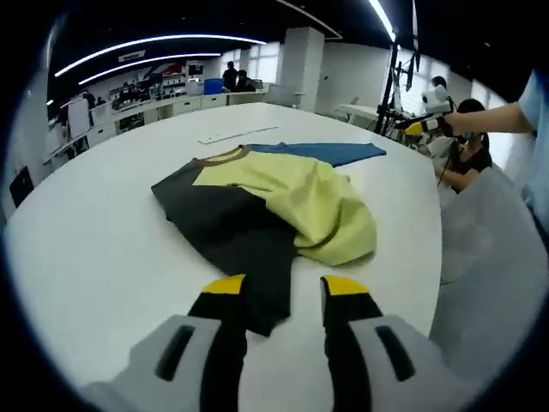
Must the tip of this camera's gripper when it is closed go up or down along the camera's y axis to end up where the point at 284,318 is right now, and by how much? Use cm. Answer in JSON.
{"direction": "down", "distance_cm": 5.2}

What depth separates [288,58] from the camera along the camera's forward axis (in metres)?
3.538

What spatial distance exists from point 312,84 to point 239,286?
491.6 centimetres

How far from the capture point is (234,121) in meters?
0.663

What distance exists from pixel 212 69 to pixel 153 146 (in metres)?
7.530

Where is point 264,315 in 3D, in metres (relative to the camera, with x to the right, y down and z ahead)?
(-0.015, 0.097, 0.132)

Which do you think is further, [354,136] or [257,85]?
[257,85]

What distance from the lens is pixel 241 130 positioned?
557 mm

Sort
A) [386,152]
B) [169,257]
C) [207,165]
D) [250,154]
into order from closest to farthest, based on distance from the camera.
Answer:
[169,257] < [207,165] < [250,154] < [386,152]

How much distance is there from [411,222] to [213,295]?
30.6cm

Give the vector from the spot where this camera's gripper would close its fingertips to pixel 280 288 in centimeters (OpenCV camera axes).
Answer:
(0.0, 2.9, 2.7)

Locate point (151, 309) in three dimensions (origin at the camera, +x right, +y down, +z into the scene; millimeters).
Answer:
(-126, 104, 116)

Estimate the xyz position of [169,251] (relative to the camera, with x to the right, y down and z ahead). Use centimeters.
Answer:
(-13.2, 5.8, 17.5)

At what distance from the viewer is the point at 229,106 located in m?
0.996

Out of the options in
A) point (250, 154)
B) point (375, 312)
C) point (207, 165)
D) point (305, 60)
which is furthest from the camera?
point (305, 60)

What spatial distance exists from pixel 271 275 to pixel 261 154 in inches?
11.32

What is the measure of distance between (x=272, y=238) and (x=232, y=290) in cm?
10.4

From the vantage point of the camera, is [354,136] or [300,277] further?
[354,136]

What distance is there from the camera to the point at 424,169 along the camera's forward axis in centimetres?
47.9

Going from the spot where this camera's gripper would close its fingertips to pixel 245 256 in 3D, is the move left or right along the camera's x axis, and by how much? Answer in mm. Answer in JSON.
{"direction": "left", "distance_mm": 35}

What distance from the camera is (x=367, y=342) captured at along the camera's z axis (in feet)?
0.152

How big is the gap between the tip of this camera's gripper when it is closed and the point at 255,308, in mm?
48

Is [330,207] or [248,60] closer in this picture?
[330,207]

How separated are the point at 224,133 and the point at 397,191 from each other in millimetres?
508

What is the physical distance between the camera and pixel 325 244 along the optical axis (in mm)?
189

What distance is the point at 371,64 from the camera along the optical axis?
3.367 m

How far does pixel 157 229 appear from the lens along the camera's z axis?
0.197m
